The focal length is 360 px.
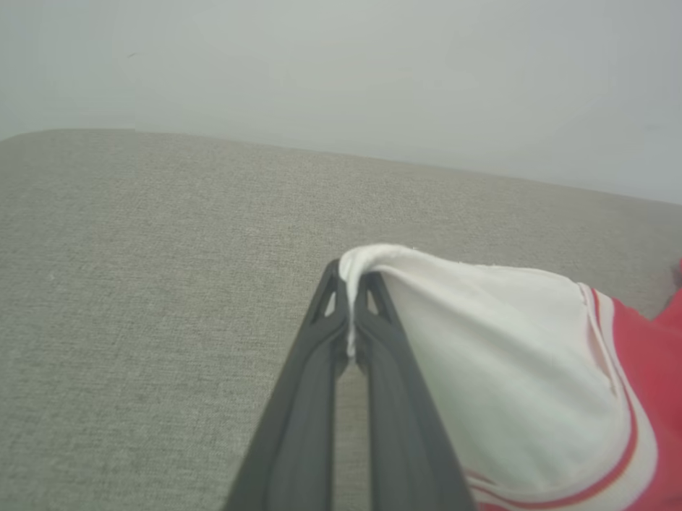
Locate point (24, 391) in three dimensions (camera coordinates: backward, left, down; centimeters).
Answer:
(-17.7, 15.4, 6.6)

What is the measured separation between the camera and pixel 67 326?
0.672 ft

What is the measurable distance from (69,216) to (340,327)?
0.957 feet

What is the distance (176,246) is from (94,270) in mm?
51

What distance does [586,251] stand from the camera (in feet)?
1.03

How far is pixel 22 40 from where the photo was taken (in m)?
0.52

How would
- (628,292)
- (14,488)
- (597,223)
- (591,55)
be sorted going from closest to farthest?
(14,488), (628,292), (597,223), (591,55)

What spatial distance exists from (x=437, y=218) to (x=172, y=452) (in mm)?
265

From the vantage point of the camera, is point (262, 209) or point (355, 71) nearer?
point (262, 209)

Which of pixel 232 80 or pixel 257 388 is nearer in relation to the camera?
pixel 257 388

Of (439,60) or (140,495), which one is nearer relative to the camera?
(140,495)

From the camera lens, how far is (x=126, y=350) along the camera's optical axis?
197 millimetres

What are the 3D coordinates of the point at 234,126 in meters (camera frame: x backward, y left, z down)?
(-0.588, 0.174, -0.214)

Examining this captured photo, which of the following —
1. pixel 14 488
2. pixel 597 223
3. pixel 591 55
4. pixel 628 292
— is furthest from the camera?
pixel 591 55

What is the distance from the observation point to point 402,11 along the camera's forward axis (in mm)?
477

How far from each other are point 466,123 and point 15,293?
1.945 ft

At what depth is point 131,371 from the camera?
7.44 inches

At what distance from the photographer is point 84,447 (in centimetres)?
16.3

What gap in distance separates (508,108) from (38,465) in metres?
0.66

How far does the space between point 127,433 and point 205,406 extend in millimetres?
34

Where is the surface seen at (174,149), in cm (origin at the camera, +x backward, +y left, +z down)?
(-38.7, 17.8, -11.4)

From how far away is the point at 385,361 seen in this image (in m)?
0.07

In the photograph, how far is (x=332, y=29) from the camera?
1.623 ft
